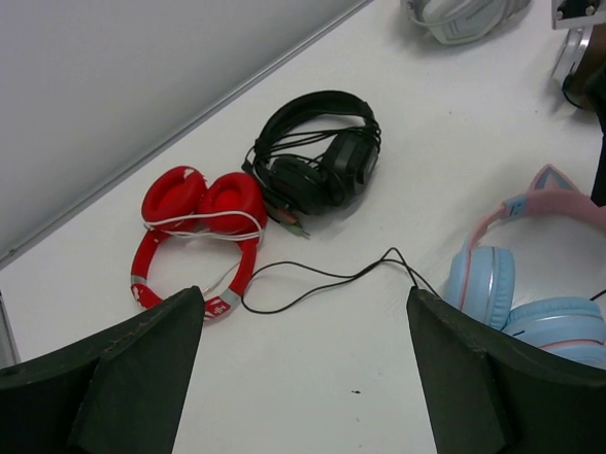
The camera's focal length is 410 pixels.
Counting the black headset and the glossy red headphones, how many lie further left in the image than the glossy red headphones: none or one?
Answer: none
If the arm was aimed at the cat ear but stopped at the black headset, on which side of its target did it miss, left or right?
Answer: left
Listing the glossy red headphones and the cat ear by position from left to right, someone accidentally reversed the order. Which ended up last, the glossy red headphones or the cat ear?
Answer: the glossy red headphones
